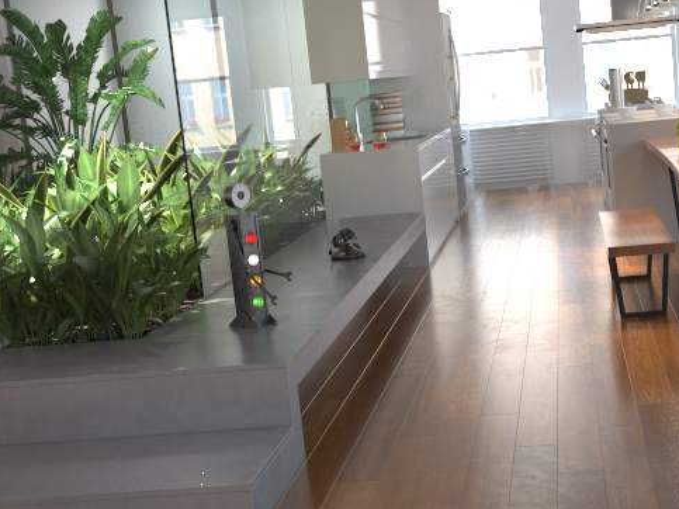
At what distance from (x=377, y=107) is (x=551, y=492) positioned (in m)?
6.19

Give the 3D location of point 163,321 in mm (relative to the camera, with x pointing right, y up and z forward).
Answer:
(-747, -286, 5414)

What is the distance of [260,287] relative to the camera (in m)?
4.75

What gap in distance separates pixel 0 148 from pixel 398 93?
308 centimetres

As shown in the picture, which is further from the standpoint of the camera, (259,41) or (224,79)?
(259,41)

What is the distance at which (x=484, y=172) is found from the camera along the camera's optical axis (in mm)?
13256

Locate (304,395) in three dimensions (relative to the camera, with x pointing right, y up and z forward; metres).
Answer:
(-0.14, -0.59, 5.23)

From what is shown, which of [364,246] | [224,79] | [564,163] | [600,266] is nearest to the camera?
[224,79]

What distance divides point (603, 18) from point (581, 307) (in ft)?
24.0

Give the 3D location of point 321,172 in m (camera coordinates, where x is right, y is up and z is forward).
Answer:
(-0.12, 0.56, 8.48)

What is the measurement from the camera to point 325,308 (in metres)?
5.10

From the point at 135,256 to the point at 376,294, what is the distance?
2.40 metres

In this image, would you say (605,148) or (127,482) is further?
(605,148)

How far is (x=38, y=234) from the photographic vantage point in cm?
518

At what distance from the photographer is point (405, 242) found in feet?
24.0

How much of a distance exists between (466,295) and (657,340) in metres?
1.80

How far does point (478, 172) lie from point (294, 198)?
592 cm

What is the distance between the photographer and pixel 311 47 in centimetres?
836

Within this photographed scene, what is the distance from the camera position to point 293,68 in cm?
792

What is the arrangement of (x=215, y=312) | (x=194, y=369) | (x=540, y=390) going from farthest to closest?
(x=215, y=312) > (x=540, y=390) > (x=194, y=369)

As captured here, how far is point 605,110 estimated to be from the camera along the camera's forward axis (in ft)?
34.9

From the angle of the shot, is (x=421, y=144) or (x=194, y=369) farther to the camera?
(x=421, y=144)

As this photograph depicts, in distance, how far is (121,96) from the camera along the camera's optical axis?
7.93 metres
